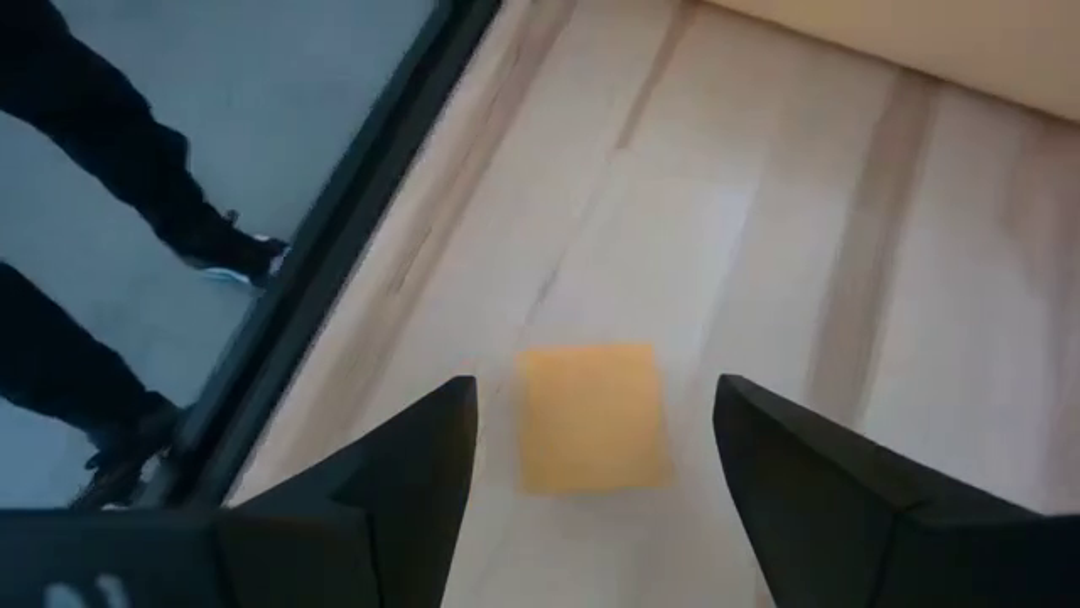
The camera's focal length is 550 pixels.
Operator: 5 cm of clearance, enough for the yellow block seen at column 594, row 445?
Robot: yes
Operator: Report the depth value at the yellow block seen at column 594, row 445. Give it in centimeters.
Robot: 14.2
